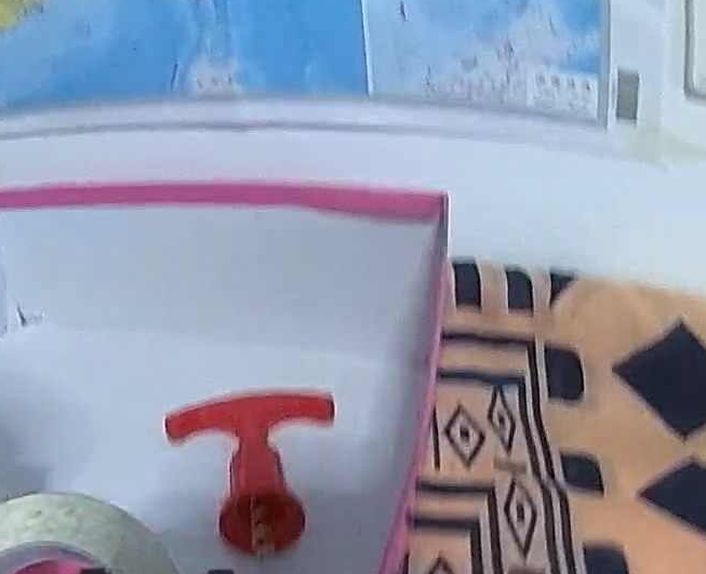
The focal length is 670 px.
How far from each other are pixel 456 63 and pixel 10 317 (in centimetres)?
32.8

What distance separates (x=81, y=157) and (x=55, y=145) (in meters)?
0.022

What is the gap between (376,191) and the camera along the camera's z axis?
32.9cm

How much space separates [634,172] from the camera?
34.5cm

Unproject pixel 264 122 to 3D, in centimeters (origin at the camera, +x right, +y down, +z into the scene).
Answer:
(-4.8, -9.7, 38.3)

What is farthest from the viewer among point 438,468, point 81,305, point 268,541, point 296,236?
point 81,305

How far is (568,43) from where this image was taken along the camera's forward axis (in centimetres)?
32.4

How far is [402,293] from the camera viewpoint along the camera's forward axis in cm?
35.6

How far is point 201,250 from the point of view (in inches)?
14.42

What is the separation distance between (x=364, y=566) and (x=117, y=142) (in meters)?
0.300

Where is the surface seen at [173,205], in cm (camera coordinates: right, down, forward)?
(-9.6, -4.6, 35.5)

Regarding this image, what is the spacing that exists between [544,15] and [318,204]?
6.33 inches

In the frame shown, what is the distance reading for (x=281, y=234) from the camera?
0.352m

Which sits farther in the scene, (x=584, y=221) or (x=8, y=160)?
(x=8, y=160)

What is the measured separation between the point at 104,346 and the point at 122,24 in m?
0.204

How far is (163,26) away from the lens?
36.4 cm

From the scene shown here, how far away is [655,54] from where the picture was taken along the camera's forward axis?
31.4 cm

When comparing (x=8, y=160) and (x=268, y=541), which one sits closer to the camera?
(x=268, y=541)

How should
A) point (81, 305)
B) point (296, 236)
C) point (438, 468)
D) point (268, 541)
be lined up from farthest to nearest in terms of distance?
point (81, 305) > point (296, 236) > point (438, 468) > point (268, 541)

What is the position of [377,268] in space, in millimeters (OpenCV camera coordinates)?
(13, -10, 351)

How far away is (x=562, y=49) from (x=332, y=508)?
0.260 m

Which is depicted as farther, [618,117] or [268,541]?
[618,117]

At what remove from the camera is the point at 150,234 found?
36.5 cm
